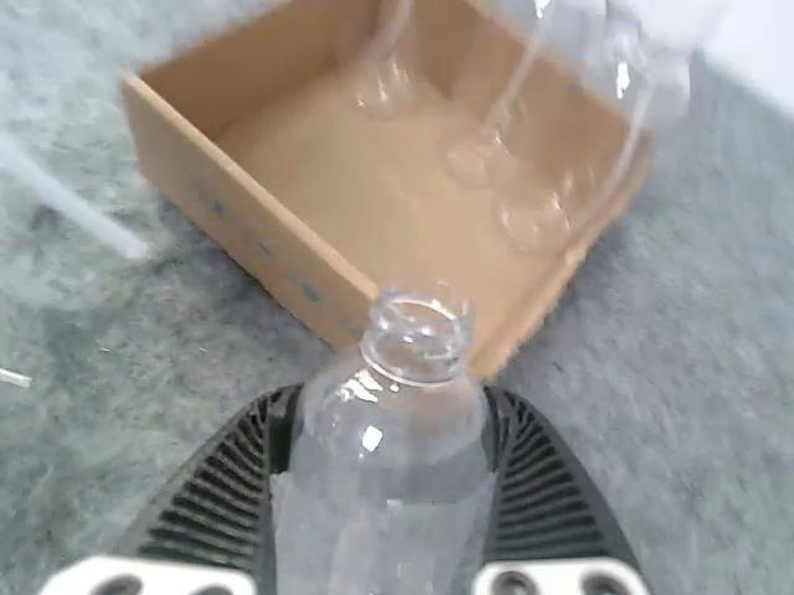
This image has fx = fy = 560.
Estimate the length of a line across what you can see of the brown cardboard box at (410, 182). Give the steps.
True size ≈ 16.6 cm
Endpoints: (233, 30), (552, 305)
Apparent size = √((552 - 233)² + (305 - 30)²) = 421 px
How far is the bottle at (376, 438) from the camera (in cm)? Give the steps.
True size ≈ 4.1 cm
Endpoints: (293, 438), (494, 438)
Apparent size = 494 - 293 = 201 px
Distance from the camera = focal length · true size / apparent size = 560 · 4.1 / 201 = 11.4 cm
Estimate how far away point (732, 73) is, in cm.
39.3
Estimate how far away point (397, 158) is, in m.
0.281
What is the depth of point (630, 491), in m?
0.229
